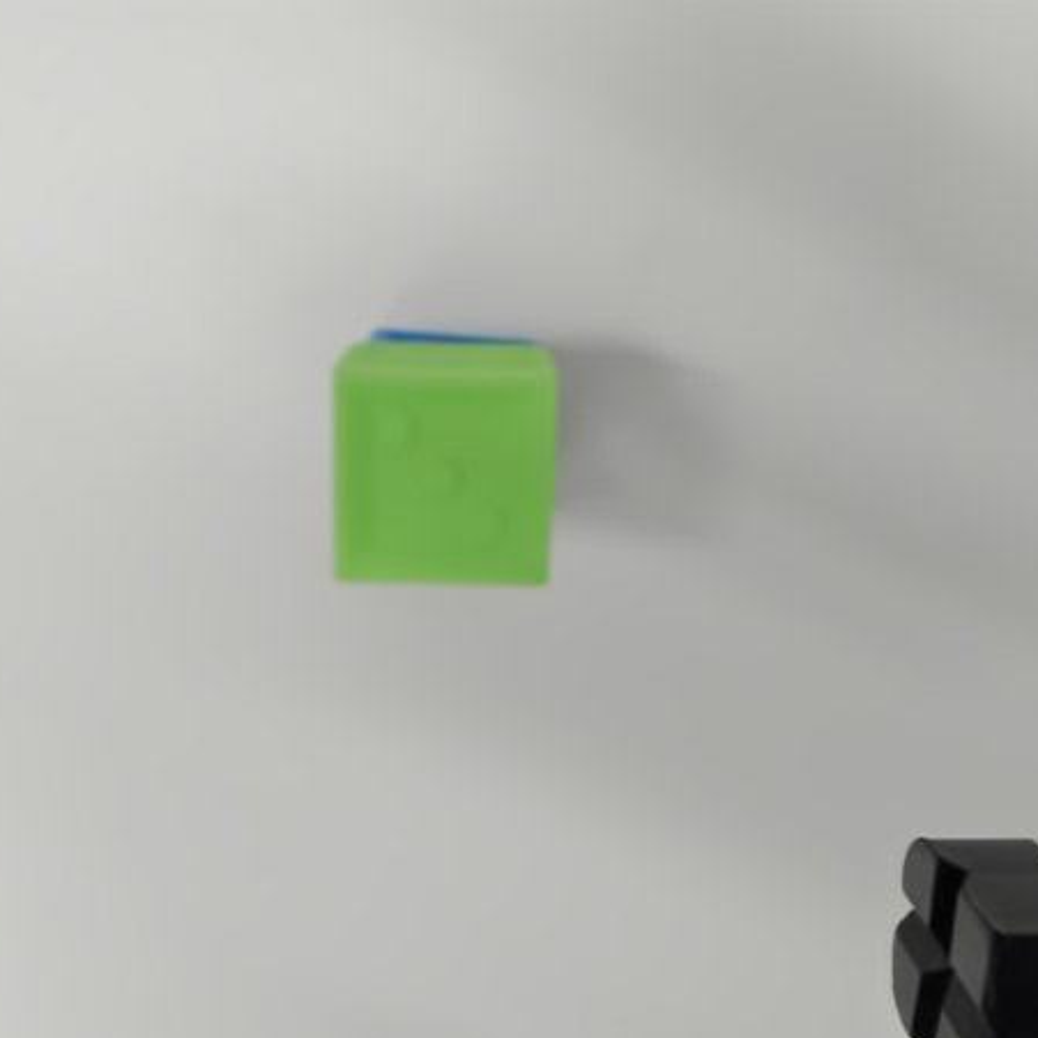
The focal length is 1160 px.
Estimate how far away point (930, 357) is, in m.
0.38
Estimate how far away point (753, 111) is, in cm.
35.6
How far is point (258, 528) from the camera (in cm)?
39.3
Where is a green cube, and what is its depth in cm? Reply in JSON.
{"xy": [447, 424], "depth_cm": 28.0}
